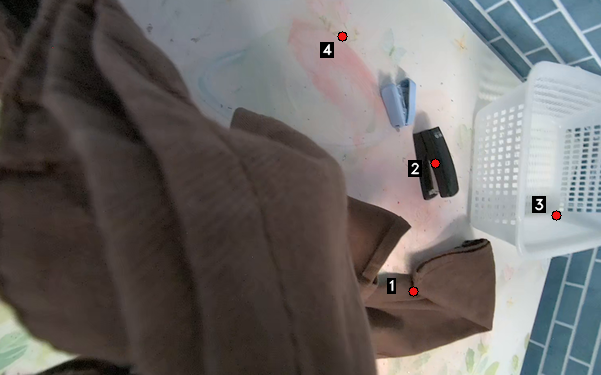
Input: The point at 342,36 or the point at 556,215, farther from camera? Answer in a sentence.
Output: Of the point at 342,36 and the point at 556,215, the one farther from the camera is the point at 556,215.
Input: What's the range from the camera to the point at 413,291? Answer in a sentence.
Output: Along the camera's viewing axis, the point at 413,291 is 0.416 metres out.
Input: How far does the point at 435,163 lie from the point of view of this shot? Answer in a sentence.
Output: From where the picture was taken, the point at 435,163 is about 0.411 metres away.
